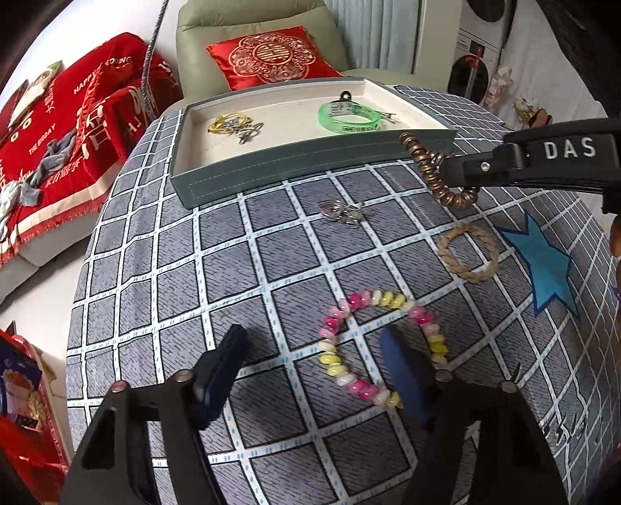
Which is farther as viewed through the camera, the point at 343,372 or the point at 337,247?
the point at 337,247

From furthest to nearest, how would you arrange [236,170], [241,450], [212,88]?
[212,88]
[236,170]
[241,450]

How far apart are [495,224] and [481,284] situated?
7.7 centimetres

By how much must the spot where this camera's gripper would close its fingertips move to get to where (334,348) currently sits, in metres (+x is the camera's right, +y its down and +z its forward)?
(0.011, 0.007, -0.015)

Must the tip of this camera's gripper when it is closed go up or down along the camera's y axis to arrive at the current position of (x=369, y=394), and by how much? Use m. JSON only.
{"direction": "down", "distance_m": 0.028}

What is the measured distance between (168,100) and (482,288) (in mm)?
1414

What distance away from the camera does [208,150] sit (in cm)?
22.4

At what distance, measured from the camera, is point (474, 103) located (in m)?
0.405

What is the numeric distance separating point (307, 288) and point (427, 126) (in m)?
0.262

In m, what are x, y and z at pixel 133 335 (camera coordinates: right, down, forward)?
(-0.118, 0.046, 0.121)

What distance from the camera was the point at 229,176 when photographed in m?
0.168

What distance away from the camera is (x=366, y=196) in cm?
18.2

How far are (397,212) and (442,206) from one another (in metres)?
0.047

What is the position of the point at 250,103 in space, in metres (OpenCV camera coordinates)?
(-0.093, -0.241, 0.289)

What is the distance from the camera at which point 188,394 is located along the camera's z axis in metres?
0.065

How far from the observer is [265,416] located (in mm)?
100

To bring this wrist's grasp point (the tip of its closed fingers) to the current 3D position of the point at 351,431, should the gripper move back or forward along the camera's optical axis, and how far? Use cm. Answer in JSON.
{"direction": "back", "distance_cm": 3.5}

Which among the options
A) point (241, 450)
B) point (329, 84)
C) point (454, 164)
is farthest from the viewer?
point (329, 84)

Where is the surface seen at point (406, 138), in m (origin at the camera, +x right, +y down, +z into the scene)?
(0.056, -0.076, 0.122)

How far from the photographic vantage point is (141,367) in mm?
111

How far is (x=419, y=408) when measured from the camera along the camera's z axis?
0.206 ft

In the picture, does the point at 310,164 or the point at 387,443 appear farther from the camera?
the point at 310,164

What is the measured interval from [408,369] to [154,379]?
13.6 cm

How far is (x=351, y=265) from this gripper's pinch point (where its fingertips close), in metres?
0.045

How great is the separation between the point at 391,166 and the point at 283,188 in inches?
4.21

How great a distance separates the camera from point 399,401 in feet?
0.329

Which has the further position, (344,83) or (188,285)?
(344,83)
